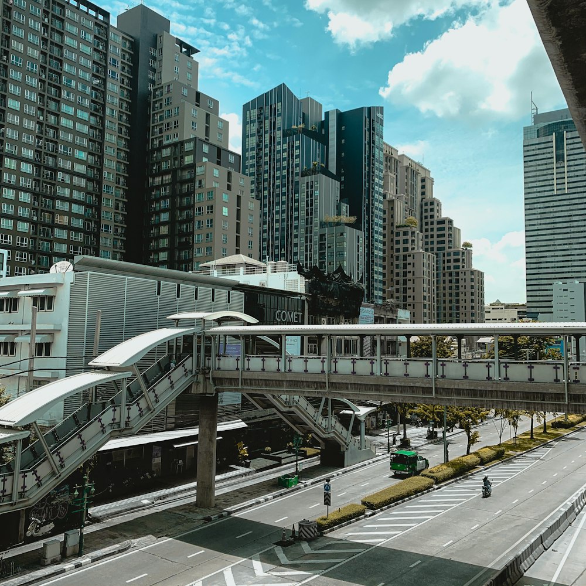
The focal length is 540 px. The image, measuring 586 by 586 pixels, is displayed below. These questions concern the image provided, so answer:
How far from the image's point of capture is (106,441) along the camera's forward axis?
3016cm

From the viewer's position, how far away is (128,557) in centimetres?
2791

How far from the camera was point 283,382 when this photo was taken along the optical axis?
107 ft

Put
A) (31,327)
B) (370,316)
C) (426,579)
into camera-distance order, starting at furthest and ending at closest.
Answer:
(370,316) > (31,327) > (426,579)

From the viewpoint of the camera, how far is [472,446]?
6238 cm

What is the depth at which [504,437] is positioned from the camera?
70438mm

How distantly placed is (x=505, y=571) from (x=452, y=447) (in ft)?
126

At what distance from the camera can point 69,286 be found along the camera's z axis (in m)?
38.3

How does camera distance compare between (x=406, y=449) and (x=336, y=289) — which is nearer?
(x=406, y=449)

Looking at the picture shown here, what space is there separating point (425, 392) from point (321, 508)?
44.9 feet

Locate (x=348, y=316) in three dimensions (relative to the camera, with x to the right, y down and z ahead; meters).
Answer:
(7.03, 2.94, 69.06)

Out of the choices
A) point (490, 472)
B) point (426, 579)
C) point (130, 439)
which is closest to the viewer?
point (426, 579)

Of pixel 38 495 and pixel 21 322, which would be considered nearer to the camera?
pixel 38 495

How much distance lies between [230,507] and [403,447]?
28042 mm

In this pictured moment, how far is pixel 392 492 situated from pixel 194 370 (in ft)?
55.3

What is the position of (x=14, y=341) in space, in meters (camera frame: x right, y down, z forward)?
(-21.06, 3.70, 41.12)

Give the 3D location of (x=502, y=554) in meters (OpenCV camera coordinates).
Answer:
(11.11, 13.87, 28.84)

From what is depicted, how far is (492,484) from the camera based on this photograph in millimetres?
45219

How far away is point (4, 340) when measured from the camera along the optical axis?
41.5m

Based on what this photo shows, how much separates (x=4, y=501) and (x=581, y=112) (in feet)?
89.2

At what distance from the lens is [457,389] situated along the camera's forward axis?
27.5 meters

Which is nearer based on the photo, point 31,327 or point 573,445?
point 31,327

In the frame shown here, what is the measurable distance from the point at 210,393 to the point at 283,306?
22.8 m
